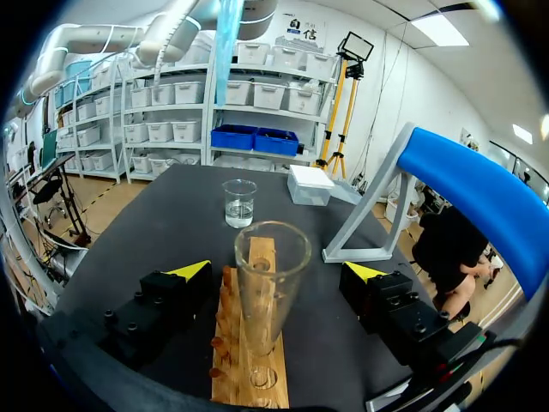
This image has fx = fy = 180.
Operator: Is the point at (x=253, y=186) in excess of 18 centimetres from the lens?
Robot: yes
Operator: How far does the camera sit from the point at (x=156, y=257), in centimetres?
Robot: ~25.3 centimetres
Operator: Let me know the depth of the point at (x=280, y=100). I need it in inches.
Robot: ~56.0 inches
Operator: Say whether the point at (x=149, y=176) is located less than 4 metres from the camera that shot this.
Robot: yes
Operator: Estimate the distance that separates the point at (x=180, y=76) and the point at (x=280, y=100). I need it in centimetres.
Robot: ~139.8 centimetres
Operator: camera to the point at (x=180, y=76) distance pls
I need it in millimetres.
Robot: ~1598 millimetres
